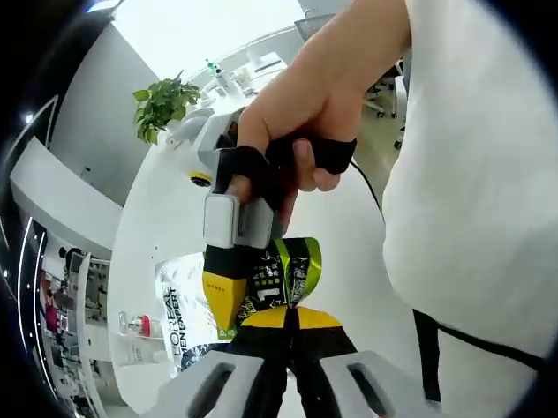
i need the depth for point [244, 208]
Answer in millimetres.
It's about 115 mm away.
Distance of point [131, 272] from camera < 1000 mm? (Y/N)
Y
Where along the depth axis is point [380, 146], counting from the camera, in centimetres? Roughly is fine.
Approximately 120 cm.
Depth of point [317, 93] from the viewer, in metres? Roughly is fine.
0.10 m.
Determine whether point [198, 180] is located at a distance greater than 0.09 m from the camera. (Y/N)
Y
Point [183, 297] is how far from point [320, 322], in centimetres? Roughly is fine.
I'd say 12 cm.
